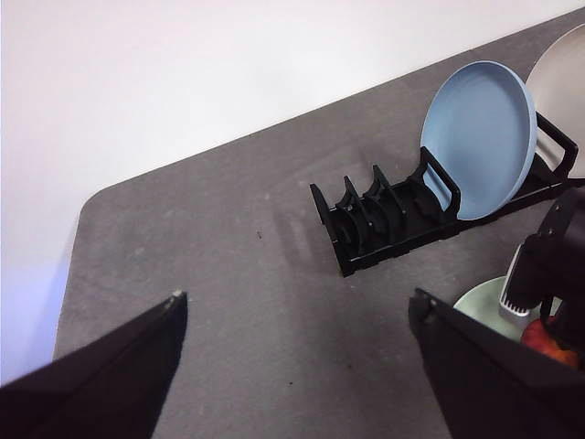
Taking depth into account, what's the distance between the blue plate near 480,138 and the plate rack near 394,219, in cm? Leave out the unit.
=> 15.8
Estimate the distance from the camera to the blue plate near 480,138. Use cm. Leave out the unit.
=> 55.8
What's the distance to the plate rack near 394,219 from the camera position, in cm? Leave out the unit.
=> 61.1
